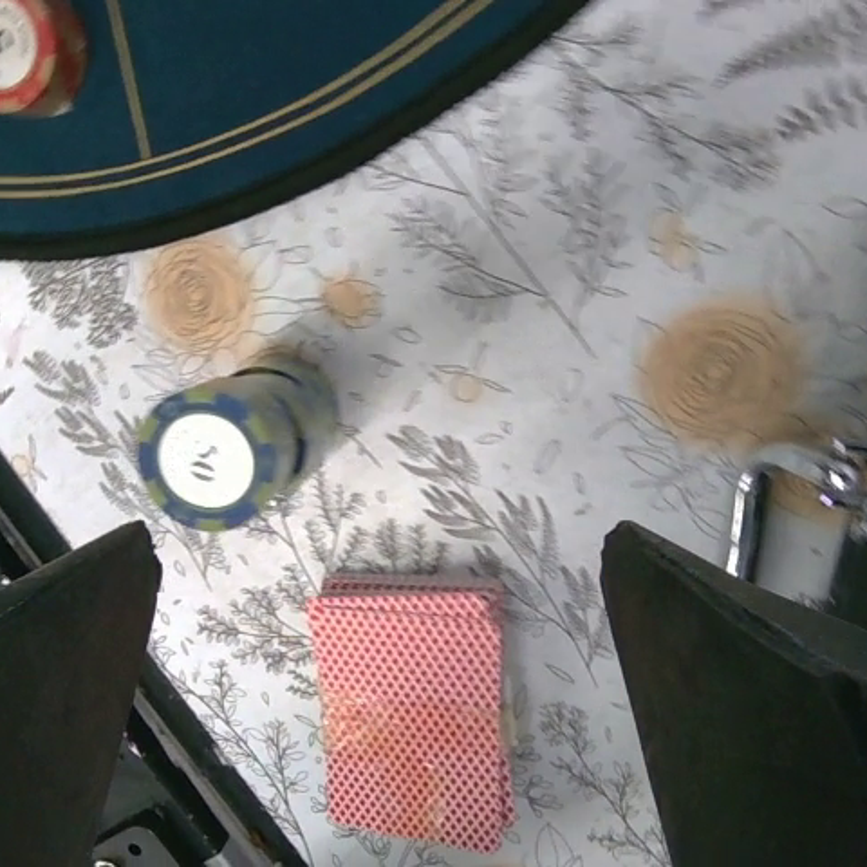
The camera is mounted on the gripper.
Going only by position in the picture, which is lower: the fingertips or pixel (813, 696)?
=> Pixel (813, 696).
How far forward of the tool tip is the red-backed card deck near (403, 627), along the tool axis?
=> Approx. 3.8 centimetres.
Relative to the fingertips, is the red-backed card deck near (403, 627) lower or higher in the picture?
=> Lower.
